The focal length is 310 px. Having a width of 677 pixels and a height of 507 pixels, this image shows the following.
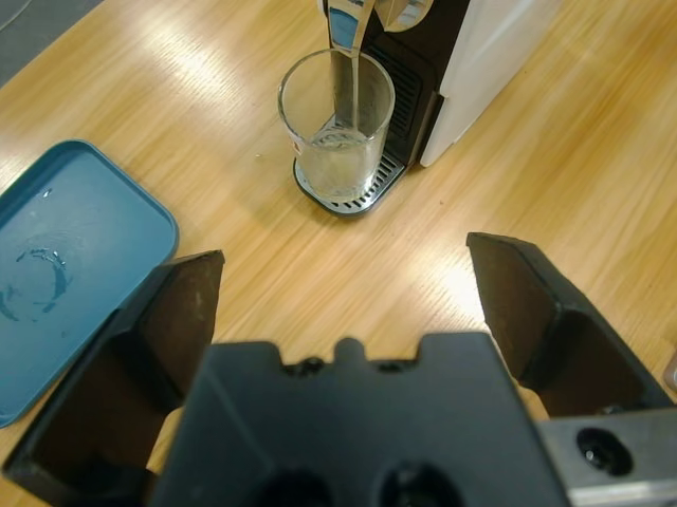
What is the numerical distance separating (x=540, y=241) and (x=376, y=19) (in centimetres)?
23.0

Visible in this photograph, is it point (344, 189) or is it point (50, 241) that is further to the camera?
point (50, 241)

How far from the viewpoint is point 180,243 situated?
288 mm

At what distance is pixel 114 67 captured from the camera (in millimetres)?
327

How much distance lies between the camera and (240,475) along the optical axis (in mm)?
41

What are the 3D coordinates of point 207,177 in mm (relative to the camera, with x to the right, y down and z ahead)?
(-132, -92, 301)

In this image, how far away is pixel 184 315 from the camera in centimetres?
9.1

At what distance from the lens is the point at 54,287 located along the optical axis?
27.7 cm

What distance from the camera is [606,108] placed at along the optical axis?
314mm

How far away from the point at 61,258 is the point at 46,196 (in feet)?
0.219

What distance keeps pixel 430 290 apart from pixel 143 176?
29.2cm

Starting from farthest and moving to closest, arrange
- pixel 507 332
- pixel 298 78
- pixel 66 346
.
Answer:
pixel 66 346 > pixel 298 78 > pixel 507 332

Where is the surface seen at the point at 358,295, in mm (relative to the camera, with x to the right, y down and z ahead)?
(11, 19, 278)

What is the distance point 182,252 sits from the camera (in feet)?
0.940

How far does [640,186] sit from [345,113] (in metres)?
0.290

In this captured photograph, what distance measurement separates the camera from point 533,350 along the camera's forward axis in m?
0.081
